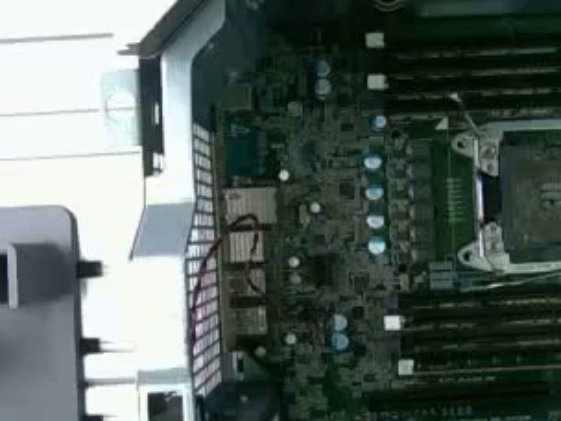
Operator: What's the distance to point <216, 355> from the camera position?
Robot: About 0.321m.
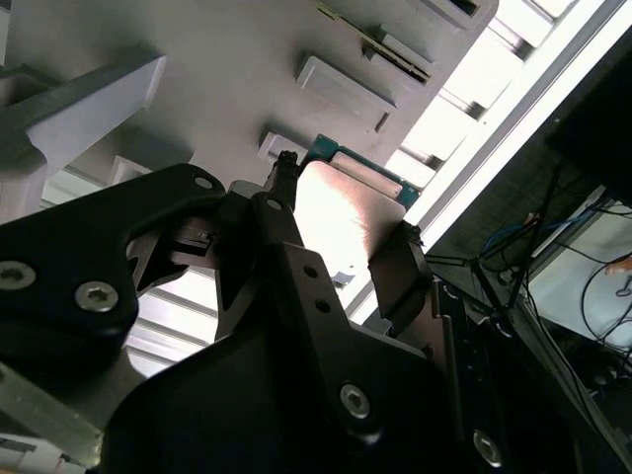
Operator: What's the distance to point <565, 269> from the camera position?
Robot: About 1.210m.
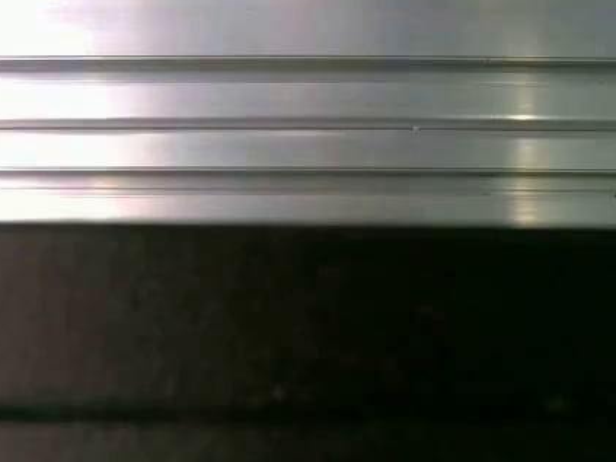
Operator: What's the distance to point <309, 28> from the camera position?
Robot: About 0.208m.
